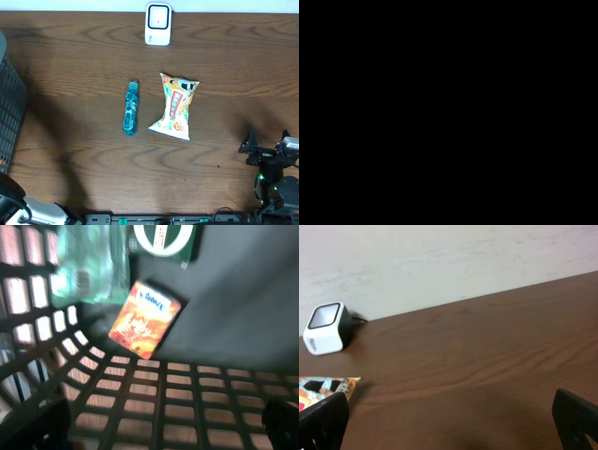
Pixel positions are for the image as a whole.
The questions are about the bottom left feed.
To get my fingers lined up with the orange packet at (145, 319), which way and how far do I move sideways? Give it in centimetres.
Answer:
2.0 centimeters left
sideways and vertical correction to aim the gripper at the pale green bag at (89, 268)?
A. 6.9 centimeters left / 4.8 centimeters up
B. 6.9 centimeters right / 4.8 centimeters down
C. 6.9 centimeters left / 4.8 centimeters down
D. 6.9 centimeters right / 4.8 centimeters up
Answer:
A
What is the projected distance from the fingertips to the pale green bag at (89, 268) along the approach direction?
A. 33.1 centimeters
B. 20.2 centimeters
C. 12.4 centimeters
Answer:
C
